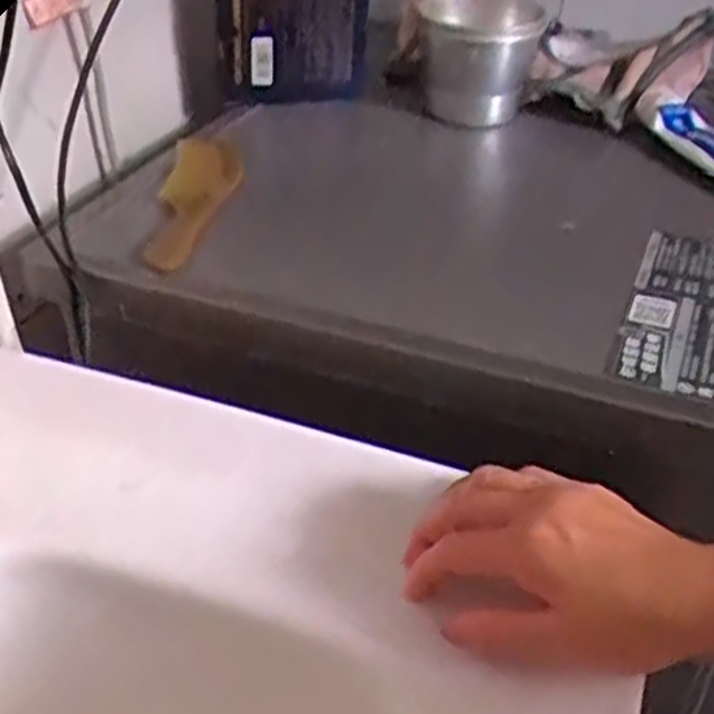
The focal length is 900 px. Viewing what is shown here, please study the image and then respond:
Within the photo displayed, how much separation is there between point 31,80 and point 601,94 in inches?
18.07

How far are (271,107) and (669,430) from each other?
0.52 metres

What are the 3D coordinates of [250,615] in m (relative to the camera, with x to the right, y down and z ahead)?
(-0.049, 0.119, 0.415)

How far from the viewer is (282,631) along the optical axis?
412mm

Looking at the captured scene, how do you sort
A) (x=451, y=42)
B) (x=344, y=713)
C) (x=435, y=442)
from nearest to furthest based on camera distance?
(x=344, y=713)
(x=435, y=442)
(x=451, y=42)

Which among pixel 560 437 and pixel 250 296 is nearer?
pixel 560 437

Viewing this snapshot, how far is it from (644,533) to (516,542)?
0.05m

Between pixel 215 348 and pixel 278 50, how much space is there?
1.148 feet

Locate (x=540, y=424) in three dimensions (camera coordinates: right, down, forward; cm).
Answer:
(9.8, 3.6, 48.2)

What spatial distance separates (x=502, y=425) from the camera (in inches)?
19.56

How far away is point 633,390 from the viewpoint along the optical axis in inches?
18.42

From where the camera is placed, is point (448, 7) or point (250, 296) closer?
point (448, 7)

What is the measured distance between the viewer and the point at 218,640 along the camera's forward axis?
16.57 inches

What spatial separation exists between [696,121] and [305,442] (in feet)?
1.51

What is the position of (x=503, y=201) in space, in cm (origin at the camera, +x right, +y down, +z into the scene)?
(13.0, -13.8, 79.8)

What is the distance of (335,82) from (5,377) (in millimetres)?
413

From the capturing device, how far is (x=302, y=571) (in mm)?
430

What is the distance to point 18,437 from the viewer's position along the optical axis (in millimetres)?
487

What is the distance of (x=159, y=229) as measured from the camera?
22.66 inches

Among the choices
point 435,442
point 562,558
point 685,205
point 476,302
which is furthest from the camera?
point 476,302

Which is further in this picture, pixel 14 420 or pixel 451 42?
pixel 451 42

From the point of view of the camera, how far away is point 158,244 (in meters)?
0.57

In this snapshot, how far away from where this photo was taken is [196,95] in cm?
80.0
